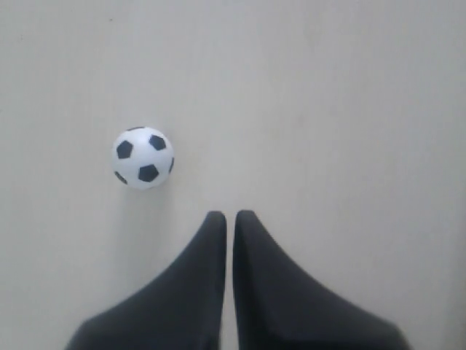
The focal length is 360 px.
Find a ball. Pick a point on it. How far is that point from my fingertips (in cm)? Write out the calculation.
Where the fingertips would meet: pixel (236, 254), depth ≈ 12.0 cm
Ball: pixel (143, 160), depth ≈ 18.5 cm
Ahead = object depth - fingertip depth = 18.5 - 12.0 = 6.5 cm
Right of the fingertips ≈ -4.7 cm
Down from the fingertips ≈ -3.1 cm
Straight-line distance = √(ahead² + right² + down²) = √(6.5² + (-4.7)² + (-3.1)²) = 8.6 cm
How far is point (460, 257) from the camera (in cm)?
20.9
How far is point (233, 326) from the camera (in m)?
0.22
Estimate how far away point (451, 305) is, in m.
0.21
